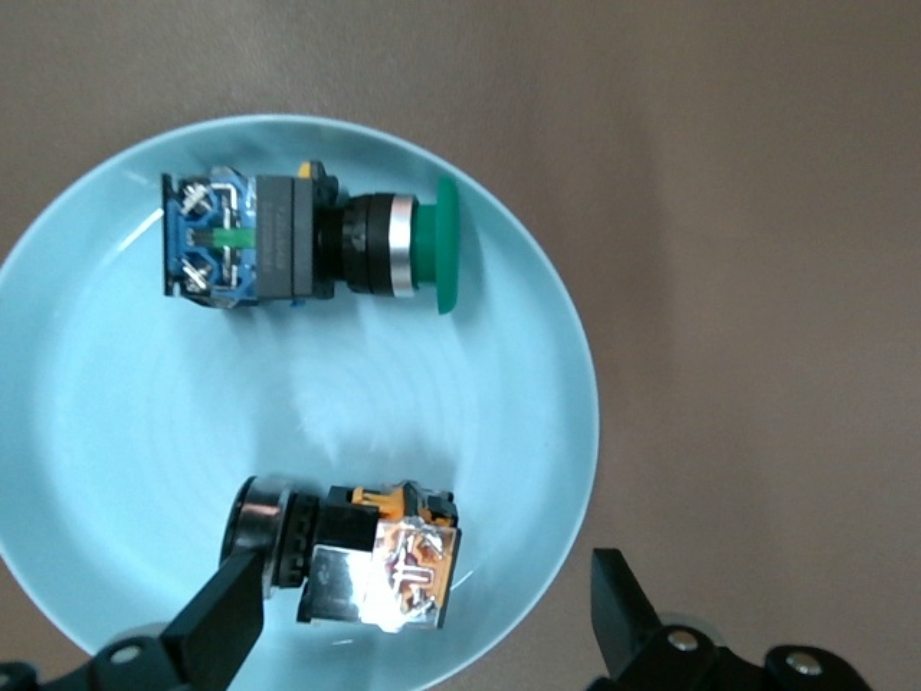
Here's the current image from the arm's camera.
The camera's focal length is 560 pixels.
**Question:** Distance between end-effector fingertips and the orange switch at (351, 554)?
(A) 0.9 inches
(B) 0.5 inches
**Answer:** A

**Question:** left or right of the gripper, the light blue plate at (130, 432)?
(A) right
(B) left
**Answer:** B

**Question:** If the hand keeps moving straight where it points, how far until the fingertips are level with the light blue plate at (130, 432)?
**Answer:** 0.7 inches

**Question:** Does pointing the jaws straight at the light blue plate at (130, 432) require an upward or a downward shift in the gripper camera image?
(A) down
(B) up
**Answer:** B

